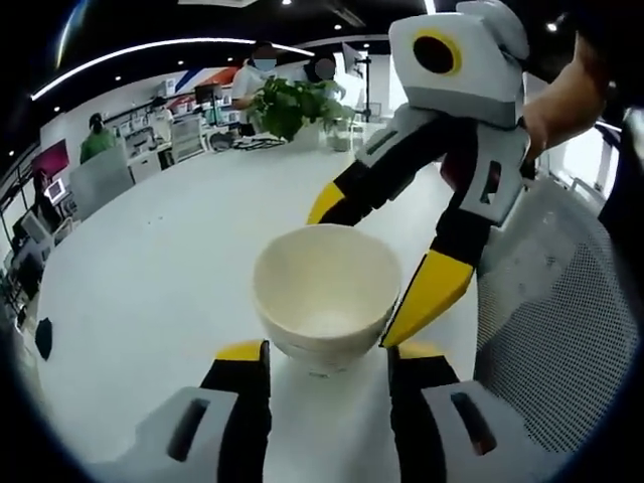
Q1. Need to know how much deeper the spot at pixel (157,147) is than the white table seen at (151,272).
A1. Roughly 69.5in farther from the camera.

Q2. How far does the spot at pixel (288,125) lie from the point of view of this shot?
A2. 26.2in, roughly.

Q3. Pick the farther one: the potted plant seen at (292,106) or the spot at pixel (189,127).
A3. The more distant is the spot at pixel (189,127).

